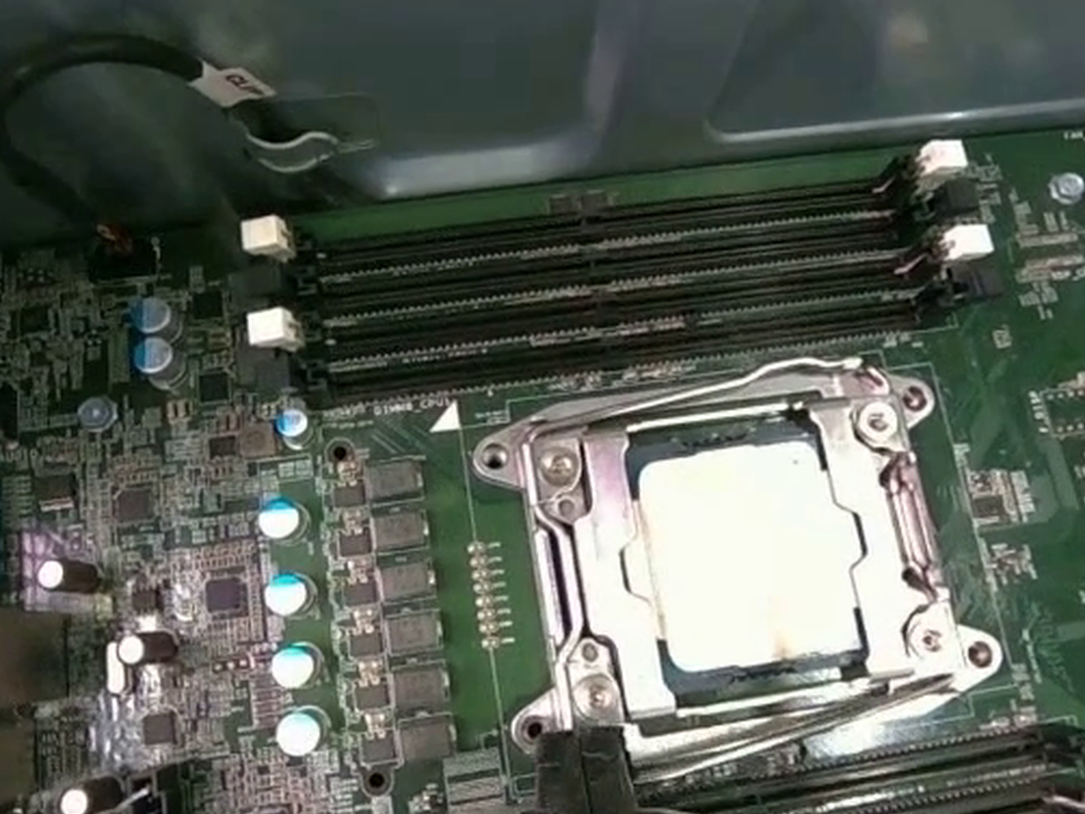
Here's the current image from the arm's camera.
**How wide should I open the fingers to get around the cpu, in centimetres?**
4.5 cm

**Distance of the cpu from the lens, in centimetres?**
17.5 cm

**What distance is the board from the camera at, in centimetres?**
17.8 cm

